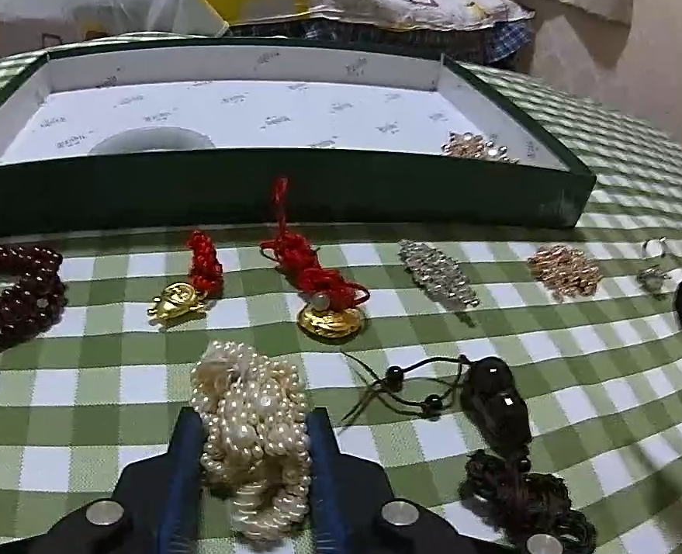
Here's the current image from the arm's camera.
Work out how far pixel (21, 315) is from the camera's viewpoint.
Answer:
0.135 meters, roughly.
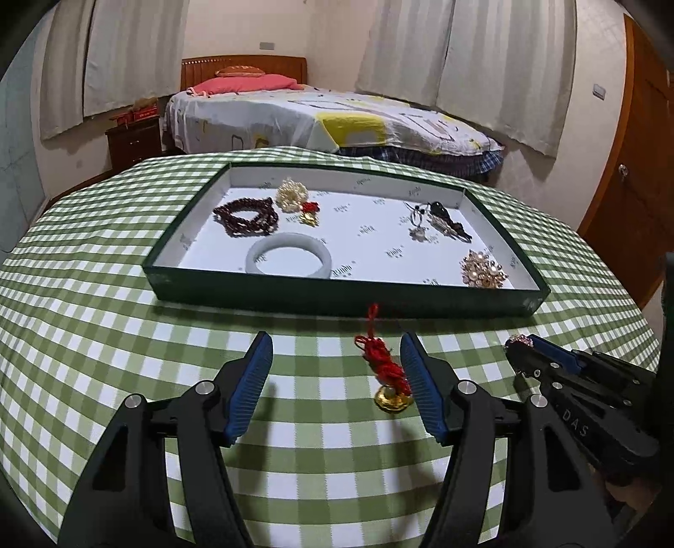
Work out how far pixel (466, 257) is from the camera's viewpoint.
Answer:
0.238 meters, roughly.
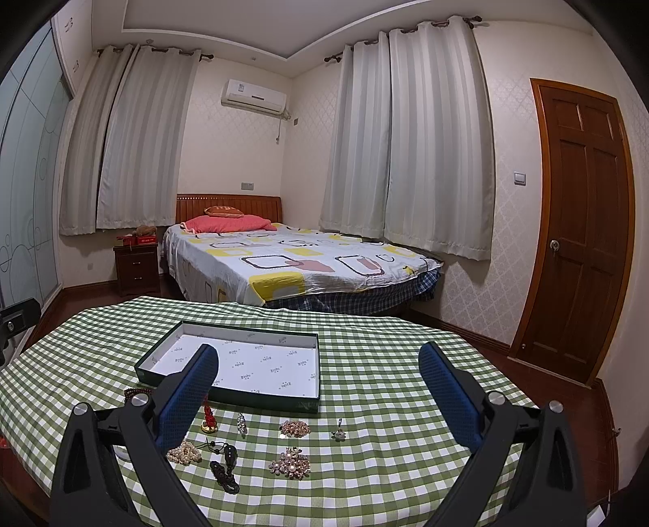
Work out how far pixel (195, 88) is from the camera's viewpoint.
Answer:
2.009 meters, roughly.
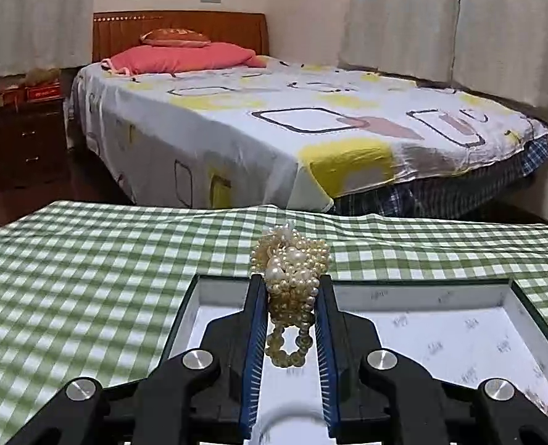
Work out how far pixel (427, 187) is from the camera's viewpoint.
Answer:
0.814 meters, roughly.
